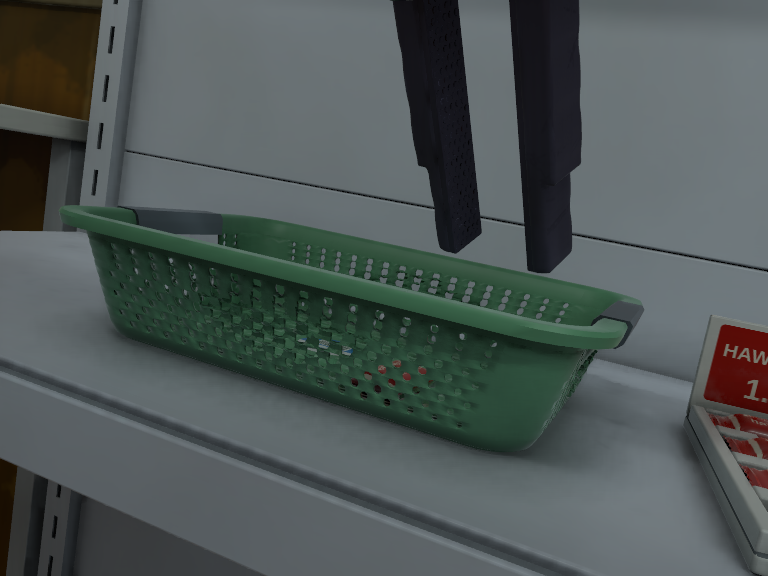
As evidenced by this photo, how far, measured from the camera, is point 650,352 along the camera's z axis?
0.557 meters

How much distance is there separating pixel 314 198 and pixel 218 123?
0.441ft

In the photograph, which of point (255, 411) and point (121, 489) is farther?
point (255, 411)

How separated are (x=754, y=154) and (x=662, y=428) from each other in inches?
9.62

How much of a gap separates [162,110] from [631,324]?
579mm

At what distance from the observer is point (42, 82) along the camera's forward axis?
0.877 metres

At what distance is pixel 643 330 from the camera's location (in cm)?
55.8

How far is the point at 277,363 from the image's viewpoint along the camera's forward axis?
1.122 ft

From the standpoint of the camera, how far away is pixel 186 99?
0.722 metres

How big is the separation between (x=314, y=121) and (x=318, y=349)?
0.387 meters

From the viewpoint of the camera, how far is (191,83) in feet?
2.355

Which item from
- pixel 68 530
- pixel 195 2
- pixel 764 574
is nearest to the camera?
pixel 764 574

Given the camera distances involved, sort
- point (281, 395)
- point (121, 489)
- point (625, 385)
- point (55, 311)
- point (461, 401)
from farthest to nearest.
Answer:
point (625, 385), point (55, 311), point (281, 395), point (461, 401), point (121, 489)

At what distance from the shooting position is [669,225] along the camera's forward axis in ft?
1.791

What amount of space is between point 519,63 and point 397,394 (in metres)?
0.150

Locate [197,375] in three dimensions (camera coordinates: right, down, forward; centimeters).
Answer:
(-9.2, 4.3, 34.6)

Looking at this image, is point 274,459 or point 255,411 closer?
point 274,459

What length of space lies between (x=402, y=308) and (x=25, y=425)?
0.165 m

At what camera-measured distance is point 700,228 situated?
0.537 meters

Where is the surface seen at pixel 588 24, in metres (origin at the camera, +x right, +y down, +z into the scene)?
(0.163, -0.210, 0.561)

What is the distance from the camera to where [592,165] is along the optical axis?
1.857ft

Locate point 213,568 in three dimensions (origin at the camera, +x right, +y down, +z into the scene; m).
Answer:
(-0.181, 0.298, 0.745)

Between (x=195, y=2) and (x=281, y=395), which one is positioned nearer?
(x=281, y=395)
